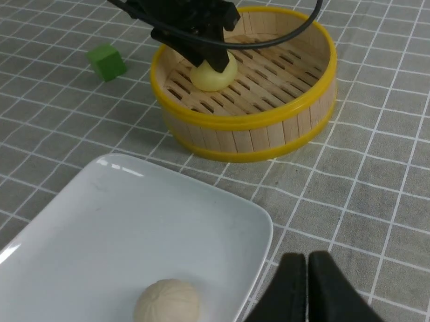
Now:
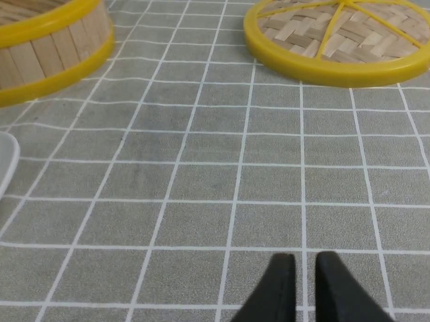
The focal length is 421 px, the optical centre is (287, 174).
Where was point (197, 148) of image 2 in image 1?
[400, 244]
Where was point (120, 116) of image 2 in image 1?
[338, 192]
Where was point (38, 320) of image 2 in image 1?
out of view
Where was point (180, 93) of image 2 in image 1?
[388, 174]
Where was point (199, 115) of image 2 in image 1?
[403, 205]
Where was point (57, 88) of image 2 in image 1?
[291, 150]
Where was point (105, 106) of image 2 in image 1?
[326, 177]
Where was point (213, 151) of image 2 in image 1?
[413, 252]
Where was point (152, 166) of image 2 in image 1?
[362, 255]
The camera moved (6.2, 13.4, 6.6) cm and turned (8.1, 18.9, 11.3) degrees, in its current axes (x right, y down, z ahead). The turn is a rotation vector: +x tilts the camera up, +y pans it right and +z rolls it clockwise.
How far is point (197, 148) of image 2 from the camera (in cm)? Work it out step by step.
Match in image 1: (400, 244)
Lens distortion: small
Without the rotation = (400, 244) rotated by (-8.1, -18.9, -11.3) degrees = (278, 293)
Parallax in y = 293 - 148 = 145 px
Pixels from centre = 293 - 174 = 119 px
Depth = (focal length × move down - pixels from centre × move ahead) / parallax = (421 × 13.4 - 119 × 6.6) / 145 = (5641.4 - 785.4) / 145 = 4856 / 145 = 33.5 cm
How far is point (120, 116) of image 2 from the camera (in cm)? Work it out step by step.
Match in image 1: (338, 192)
Lens distortion: small
Without the rotation = (338, 192) rotated by (-8.1, -18.9, -11.3) degrees = (207, 257)
Parallax in y = 257 - 116 = 141 px
Pixels from centre = 257 - 174 = 83 px
Depth = (focal length × move down - pixels from centre × move ahead) / parallax = (421 × 13.4 - 83 × 6.6) / 141 = (5641.4 - 547.8) / 141 = 5093.6 / 141 = 36.1 cm
